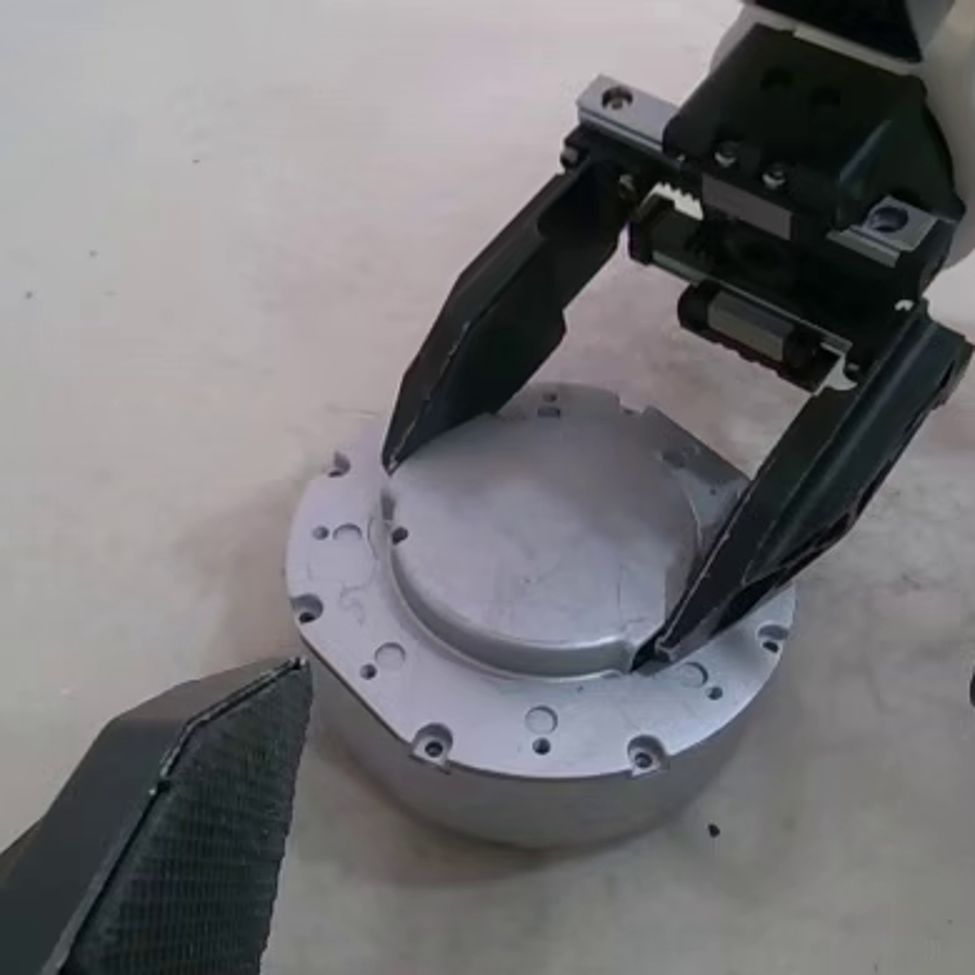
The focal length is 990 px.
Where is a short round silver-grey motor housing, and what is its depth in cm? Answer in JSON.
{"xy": [478, 588], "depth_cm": 16.7}
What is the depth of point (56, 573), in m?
0.200
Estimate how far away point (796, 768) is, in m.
0.187
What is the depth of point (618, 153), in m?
0.179
